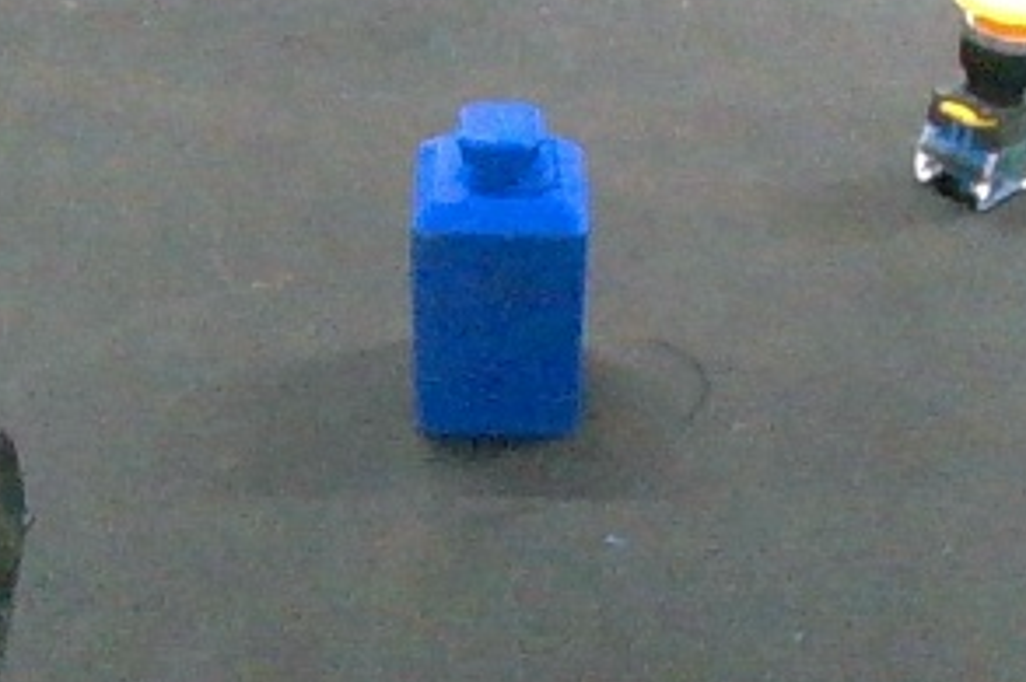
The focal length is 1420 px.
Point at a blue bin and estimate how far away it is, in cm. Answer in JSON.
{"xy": [498, 204], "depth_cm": 36.8}
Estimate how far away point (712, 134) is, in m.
0.55
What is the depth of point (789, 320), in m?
0.45
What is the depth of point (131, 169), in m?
0.53
